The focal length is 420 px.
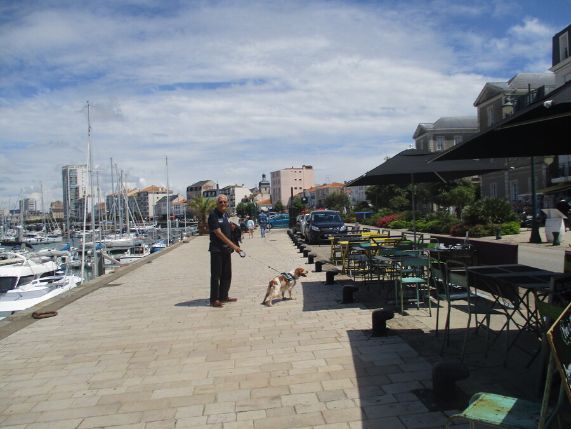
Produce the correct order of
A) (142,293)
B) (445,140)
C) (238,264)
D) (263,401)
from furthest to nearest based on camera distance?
(445,140), (238,264), (142,293), (263,401)

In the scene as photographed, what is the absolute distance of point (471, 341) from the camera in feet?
16.3

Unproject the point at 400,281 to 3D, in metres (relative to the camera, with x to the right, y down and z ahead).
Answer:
(1.69, 0.98, 6.20)

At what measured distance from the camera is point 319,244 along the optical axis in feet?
68.9

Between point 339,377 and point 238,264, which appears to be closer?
point 339,377

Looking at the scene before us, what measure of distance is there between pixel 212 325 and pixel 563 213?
1812 centimetres

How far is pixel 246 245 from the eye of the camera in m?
23.9

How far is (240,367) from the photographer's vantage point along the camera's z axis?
4.61 m

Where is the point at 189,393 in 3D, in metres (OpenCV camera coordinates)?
(-0.91, 1.70, 4.01)

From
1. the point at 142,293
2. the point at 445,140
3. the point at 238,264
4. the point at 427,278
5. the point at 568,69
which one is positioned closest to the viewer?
the point at 427,278

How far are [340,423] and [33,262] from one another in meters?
27.2

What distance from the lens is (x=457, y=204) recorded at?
30.1m

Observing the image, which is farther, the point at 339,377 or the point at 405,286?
the point at 405,286

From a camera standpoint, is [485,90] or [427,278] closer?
[427,278]

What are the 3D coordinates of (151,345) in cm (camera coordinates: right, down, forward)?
(-177, 173, 559)

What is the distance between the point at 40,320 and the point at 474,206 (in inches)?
794

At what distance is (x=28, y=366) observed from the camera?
5008 millimetres

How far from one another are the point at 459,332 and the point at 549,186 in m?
39.8

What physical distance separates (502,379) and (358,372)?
1.32 meters

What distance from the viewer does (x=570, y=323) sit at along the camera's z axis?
2098 mm

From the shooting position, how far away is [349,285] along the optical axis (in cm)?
740

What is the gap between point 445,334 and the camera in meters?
4.69

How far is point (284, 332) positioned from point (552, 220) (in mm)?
15598
